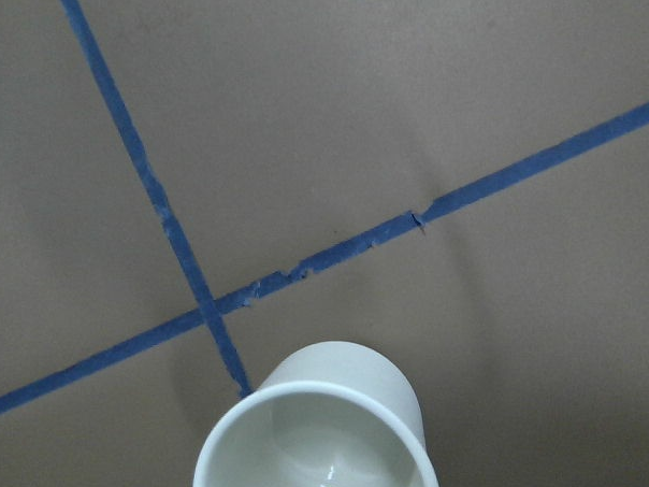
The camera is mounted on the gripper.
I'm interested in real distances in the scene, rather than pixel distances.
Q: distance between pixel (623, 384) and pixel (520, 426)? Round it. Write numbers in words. Six centimetres
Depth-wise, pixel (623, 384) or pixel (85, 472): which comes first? Pixel (623, 384)
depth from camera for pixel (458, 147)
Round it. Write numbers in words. Twenty-six centimetres
